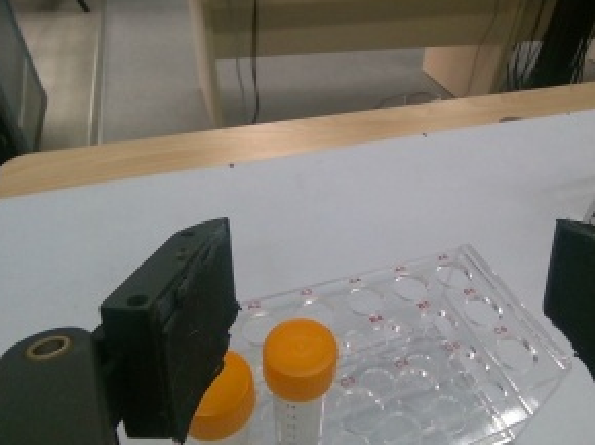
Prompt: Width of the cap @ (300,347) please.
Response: 0.8 inches

